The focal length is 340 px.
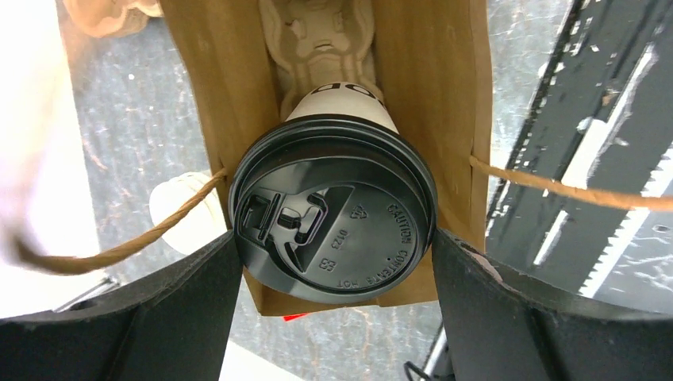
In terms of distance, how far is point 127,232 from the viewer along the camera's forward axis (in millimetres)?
684

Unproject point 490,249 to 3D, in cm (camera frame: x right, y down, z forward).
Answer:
(17.6, 6.9, 40.7)

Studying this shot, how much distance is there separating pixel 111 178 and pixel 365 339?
546mm

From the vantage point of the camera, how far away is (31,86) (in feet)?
1.855

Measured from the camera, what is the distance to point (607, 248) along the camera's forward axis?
1.158 feet

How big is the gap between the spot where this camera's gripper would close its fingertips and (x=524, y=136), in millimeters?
287

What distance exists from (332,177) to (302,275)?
0.164ft

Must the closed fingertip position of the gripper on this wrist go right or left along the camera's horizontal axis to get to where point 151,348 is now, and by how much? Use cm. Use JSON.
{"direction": "left", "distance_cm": 3.9}

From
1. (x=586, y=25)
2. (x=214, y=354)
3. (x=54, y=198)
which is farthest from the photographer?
(x=54, y=198)

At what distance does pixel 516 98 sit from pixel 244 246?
0.318 metres

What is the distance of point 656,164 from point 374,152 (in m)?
0.337

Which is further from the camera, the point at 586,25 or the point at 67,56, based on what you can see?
the point at 67,56

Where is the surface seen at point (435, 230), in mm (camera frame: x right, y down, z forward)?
(38, 16, 140)

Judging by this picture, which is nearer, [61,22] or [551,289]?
[551,289]

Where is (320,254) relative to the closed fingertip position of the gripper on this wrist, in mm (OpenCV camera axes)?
(-7, 7, -8)

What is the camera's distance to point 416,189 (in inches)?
5.07

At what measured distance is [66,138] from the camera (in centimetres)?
63.6

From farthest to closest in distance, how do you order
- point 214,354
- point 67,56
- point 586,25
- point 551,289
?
1. point 67,56
2. point 586,25
3. point 214,354
4. point 551,289

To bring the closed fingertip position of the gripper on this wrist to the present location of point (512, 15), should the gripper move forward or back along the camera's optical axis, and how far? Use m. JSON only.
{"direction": "forward", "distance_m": 0.170}

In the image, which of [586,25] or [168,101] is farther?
[168,101]

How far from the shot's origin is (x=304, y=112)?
16.3 cm

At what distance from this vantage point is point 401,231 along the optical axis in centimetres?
13.5

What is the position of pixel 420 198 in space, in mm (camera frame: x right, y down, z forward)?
(30, 2, 130)

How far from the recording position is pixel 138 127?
0.564 m

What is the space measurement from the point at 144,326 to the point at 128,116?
0.605 metres

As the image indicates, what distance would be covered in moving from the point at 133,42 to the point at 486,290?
59.4cm

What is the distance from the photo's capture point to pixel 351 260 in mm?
143
